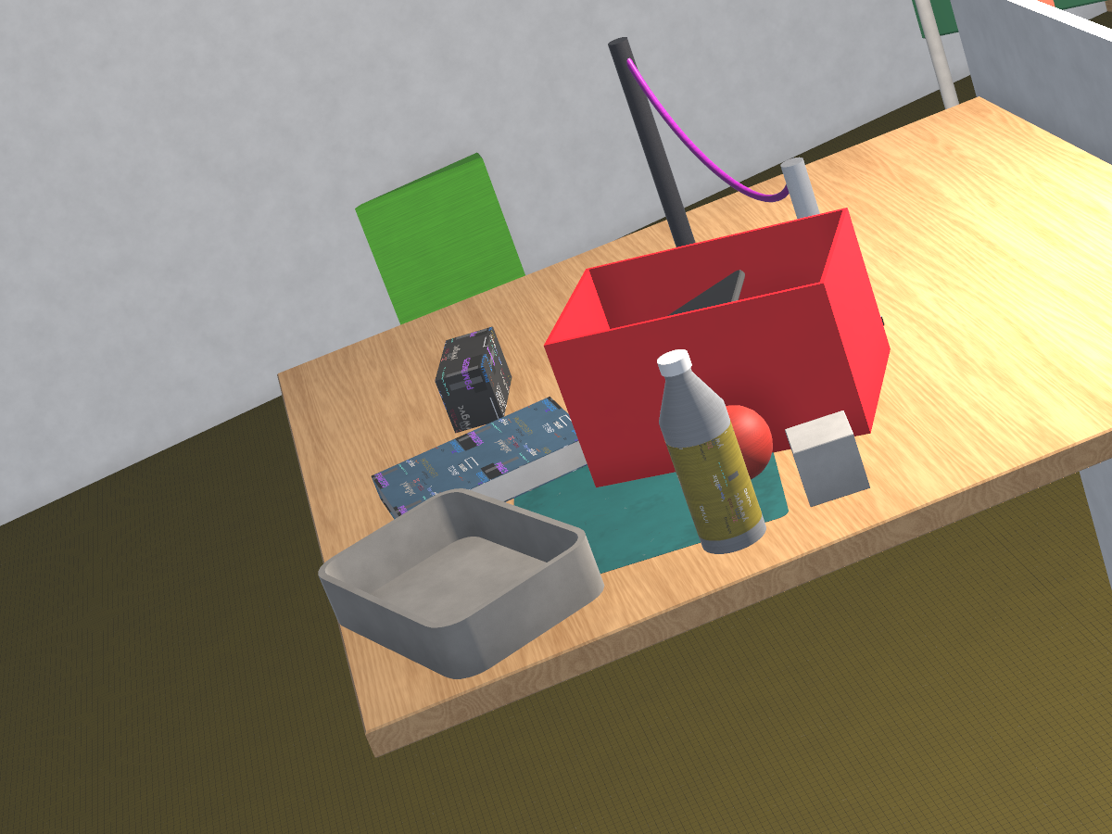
* **sensor-to-book @ (488,460) distance (metres):** 2.43
* **sensor-to-bin @ (457,576) distance (metres):** 2.26
* **sensor-to-box @ (473,379) distance (metres):** 2.59
* **sensor-to-spot at pixel (231,532) distance (metres):** 4.87
